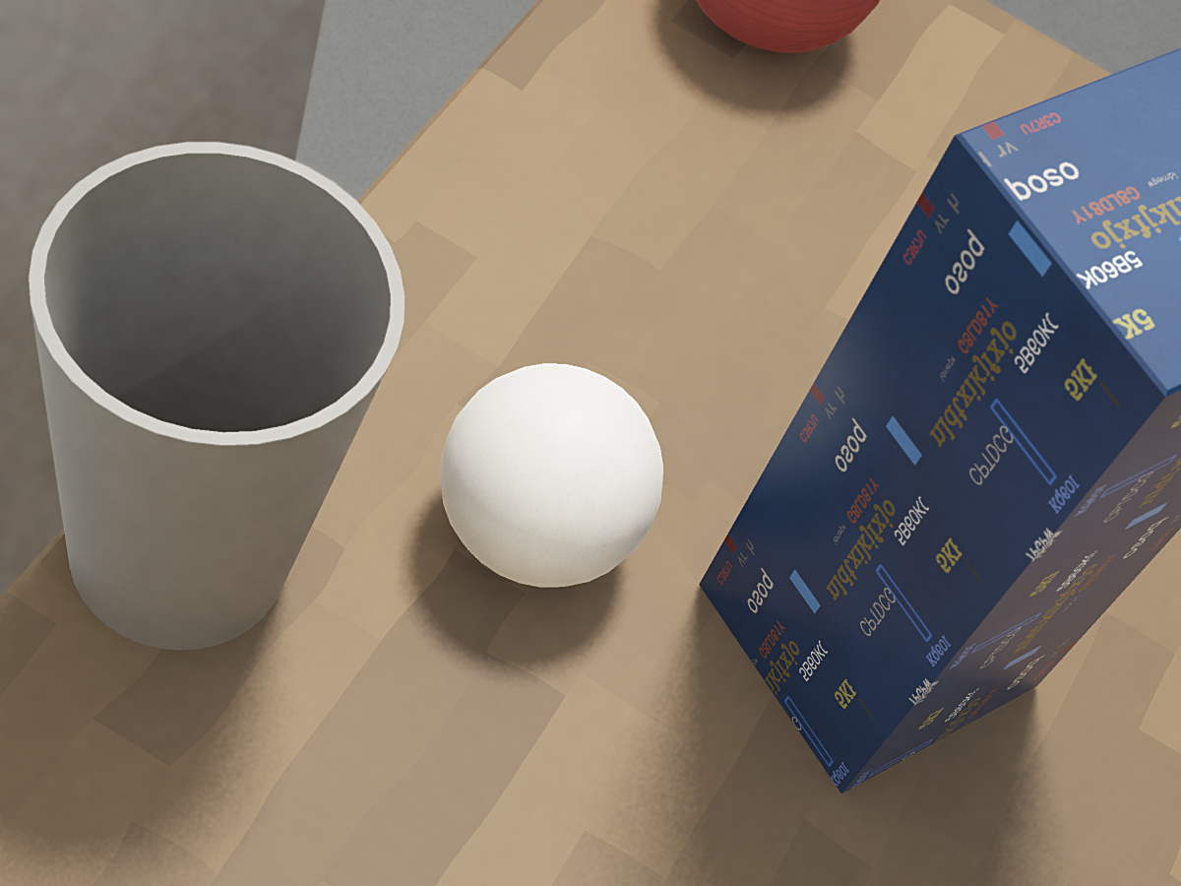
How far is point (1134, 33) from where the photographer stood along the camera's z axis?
1717mm

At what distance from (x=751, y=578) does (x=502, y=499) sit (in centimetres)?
7.1

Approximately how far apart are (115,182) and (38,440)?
454mm

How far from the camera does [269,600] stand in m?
0.54

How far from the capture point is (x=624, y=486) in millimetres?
535

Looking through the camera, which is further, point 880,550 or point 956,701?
point 956,701

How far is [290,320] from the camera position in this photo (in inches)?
20.17

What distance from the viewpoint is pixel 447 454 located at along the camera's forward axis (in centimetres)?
54.7

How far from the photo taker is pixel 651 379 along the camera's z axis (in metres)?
0.62

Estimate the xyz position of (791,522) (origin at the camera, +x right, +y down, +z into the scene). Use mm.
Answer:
(49, 19, 532)

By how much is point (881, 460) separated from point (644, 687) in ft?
0.35

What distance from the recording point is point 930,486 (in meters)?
0.48

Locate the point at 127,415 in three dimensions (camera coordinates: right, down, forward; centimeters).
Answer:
(-9.2, -0.5, 43.7)

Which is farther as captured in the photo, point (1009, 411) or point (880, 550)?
point (880, 550)

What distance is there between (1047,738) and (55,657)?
258 mm

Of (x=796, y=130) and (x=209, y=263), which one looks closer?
(x=209, y=263)

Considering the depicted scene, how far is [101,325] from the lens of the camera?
502 millimetres
